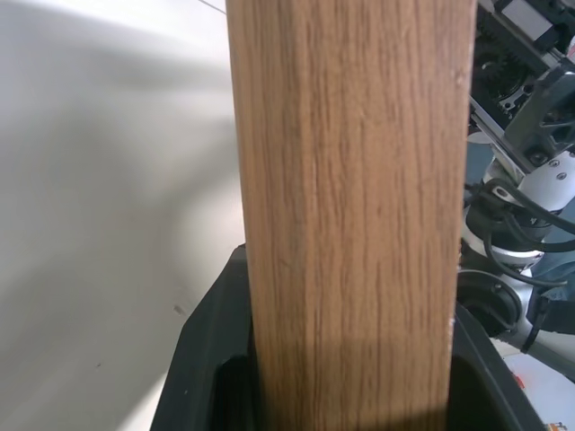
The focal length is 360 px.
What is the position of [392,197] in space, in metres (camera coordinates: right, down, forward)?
(0.015, -0.003, 0.052)

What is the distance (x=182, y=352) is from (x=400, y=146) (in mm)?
48

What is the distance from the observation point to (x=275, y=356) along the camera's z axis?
5.7cm

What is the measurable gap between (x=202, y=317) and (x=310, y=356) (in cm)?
2.3

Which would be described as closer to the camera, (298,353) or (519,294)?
(298,353)

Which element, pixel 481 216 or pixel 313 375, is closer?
pixel 313 375

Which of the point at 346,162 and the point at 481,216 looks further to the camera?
the point at 481,216

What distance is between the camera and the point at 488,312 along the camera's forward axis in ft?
0.94

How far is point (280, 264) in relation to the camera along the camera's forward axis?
5.4cm

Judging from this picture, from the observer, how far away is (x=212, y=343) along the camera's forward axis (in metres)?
0.06

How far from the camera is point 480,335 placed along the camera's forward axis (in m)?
0.07

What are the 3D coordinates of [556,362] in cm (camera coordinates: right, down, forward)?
(21.8, 11.8, 28.3)

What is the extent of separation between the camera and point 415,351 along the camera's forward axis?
0.182 ft

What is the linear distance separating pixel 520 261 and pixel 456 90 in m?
0.28

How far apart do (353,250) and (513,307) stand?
296 millimetres

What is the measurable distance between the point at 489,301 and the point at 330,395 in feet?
0.93

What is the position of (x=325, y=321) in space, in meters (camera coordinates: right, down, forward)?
(0.006, 0.016, 0.054)

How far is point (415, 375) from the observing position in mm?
56

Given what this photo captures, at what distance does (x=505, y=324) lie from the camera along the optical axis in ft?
0.94

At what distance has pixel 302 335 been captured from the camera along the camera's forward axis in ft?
0.18

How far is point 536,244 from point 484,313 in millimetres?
69
